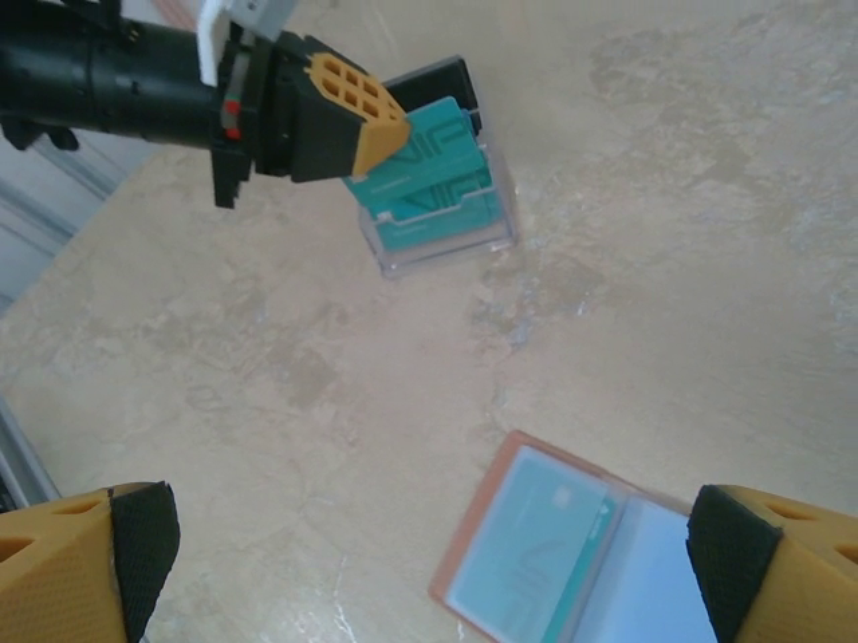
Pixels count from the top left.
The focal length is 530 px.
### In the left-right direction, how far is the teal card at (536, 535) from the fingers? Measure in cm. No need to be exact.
Right 6 centimetres.

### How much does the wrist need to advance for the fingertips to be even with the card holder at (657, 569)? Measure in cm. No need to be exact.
10 centimetres.

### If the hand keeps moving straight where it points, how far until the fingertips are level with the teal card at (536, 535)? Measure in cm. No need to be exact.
13 centimetres.

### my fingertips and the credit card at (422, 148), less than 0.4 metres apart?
Yes.

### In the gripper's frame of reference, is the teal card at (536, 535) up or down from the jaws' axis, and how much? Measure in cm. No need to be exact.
Down 16 centimetres.

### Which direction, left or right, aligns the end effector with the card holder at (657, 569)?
Right.

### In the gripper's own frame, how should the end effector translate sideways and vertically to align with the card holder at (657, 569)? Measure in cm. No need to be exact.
Right 11 centimetres / down 15 centimetres.

